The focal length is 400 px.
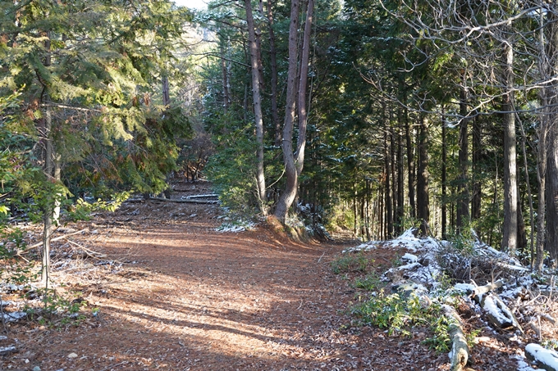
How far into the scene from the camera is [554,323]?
16.4 ft

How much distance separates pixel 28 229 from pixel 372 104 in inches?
576

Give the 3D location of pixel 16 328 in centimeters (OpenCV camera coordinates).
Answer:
(-343, 188, 523)

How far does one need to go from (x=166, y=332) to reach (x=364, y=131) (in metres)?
15.8

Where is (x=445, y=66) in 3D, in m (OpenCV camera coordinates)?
(4.56, -3.26, 10.95)

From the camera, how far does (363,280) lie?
747 cm

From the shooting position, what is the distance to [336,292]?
7273 millimetres

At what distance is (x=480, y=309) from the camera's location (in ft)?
17.9

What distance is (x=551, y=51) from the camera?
7410 millimetres

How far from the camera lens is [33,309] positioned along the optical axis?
5578 millimetres

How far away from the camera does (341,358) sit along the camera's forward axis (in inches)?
183

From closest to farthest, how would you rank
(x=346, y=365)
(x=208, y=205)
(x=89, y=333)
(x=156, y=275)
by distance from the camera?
1. (x=346, y=365)
2. (x=89, y=333)
3. (x=156, y=275)
4. (x=208, y=205)

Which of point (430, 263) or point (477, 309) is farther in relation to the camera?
point (430, 263)

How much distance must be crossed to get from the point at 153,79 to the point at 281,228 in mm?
7410

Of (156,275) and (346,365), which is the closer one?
(346,365)

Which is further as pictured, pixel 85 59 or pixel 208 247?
pixel 208 247

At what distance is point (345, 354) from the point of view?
4742 millimetres

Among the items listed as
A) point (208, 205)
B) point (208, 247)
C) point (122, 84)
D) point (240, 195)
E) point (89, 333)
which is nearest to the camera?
point (89, 333)

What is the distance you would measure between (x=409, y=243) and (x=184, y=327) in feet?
20.7

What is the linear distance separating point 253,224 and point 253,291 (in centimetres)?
643

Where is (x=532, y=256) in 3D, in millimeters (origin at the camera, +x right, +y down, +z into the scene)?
(4848, 1367, 7645)

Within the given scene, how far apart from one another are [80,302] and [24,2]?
4.56 m

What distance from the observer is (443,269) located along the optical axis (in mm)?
7004
